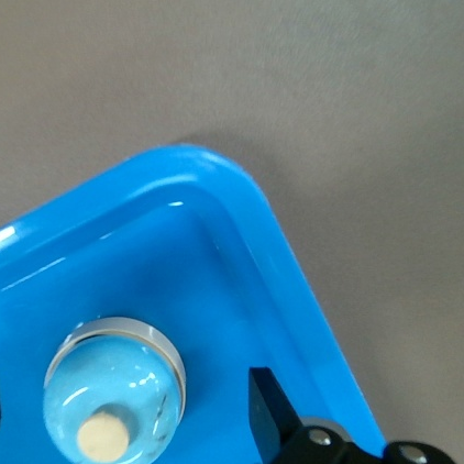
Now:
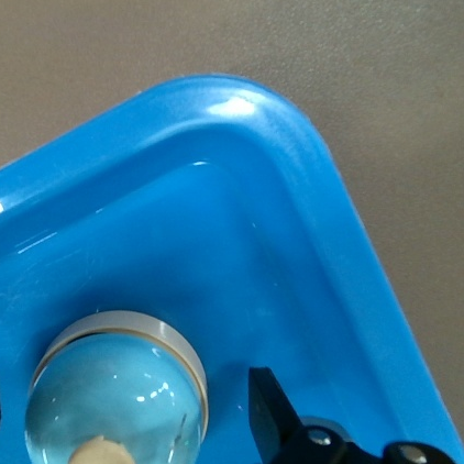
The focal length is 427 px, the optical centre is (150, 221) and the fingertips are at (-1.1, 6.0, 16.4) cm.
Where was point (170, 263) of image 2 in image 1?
[153, 278]
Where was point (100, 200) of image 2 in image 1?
[96, 234]
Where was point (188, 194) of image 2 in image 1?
[166, 226]
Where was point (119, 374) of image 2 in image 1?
[116, 367]
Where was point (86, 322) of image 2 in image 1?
[90, 326]
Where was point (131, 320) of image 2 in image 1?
[125, 325]
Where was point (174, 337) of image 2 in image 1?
[158, 337]
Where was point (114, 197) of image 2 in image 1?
[108, 231]
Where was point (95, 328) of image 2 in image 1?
[97, 331]
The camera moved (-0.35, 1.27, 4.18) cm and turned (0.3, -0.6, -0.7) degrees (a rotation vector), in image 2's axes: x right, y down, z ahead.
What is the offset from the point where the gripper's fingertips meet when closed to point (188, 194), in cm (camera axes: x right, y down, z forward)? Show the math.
Same point in image 1: (166, 226)
Lens distortion: small
Without the rotation = (166, 226) rotated by (-0.3, 0.6, 0.7) degrees = (170, 228)
Disparity in y = 228 - 194 = 34 px
Pixels from centre = 228 - 221 = 7 px
Depth = (focal length * move down - pixels from centre * move ahead) / disparity = (427 * 1.27 - 7 * 4.18) / 34 = (542.29 - 29.26) / 34 = 513.03 / 34 = 15.1 cm
Right of the camera = (x - centre x) * depth / focal length = (188 - 150) * 15.1 / 427 = 1.3 cm
Down from the camera = (y - centre y) * depth / focal length = (194 - 221) * 15.1 / 427 = -1.0 cm
From the fingertips = (right, down, depth) - fingertips = (1.3, -1.0, 15.1) - (-1.1, 6.0, 16.4) = (2.4, -7.0, -1.3) cm
Between the fingers? no
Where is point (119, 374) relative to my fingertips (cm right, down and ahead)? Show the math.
Same point in image 1: (116, 367)
Lens distortion: small
Without the rotation = (116, 367) rotated by (-0.3, 0.6, 0.7) degrees = (119, 369)
Disparity in y = 369 - 374 = -5 px, too small to triangulate
Depth by eye ≈ 12.8 cm
Right of the camera = (x - centre x) * depth / focal length = (119 - 150) * 12.8 / 427 = -0.9 cm
Down from the camera = (y - centre y) * depth / focal length = (374 - 221) * 12.8 / 427 = 4.6 cm
From the fingertips = (right, down, depth) - fingertips = (-0.9, 4.6, 12.8) - (-1.1, 6.0, 16.4) = (0.2, -1.4, -3.6) cm
Between the fingers? maybe
